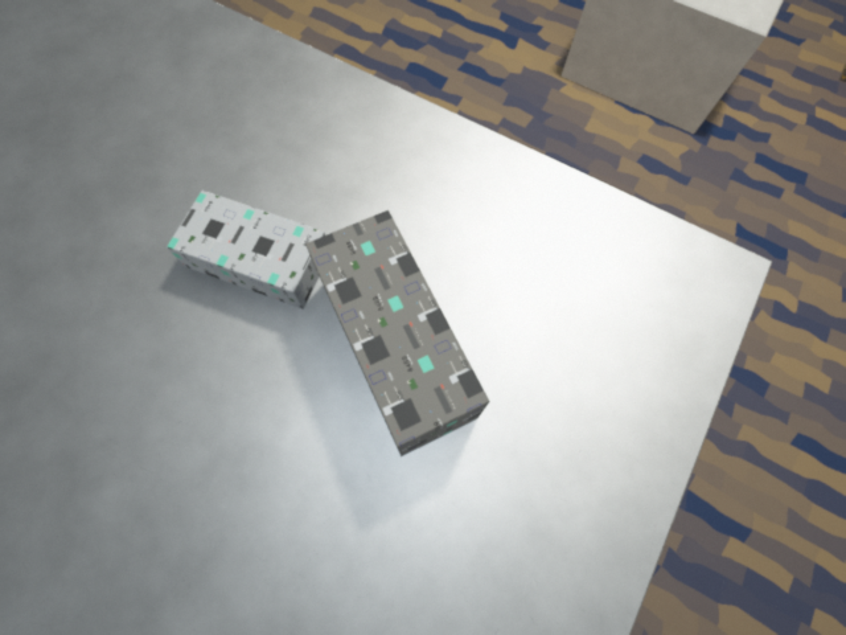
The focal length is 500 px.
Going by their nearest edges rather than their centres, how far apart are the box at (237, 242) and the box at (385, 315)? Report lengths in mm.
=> 6 millimetres
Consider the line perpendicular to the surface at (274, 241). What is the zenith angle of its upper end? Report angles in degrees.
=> 0 degrees
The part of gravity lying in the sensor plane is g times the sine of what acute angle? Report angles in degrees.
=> 20 degrees
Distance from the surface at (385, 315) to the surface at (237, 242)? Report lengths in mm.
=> 171 millimetres
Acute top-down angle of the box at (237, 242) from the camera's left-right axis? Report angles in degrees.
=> 20 degrees
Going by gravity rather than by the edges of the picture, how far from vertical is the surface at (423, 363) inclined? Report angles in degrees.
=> 90 degrees
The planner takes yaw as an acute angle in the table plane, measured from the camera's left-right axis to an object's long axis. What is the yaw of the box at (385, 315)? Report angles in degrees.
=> 64 degrees
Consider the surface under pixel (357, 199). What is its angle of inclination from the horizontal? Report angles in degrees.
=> 0 degrees
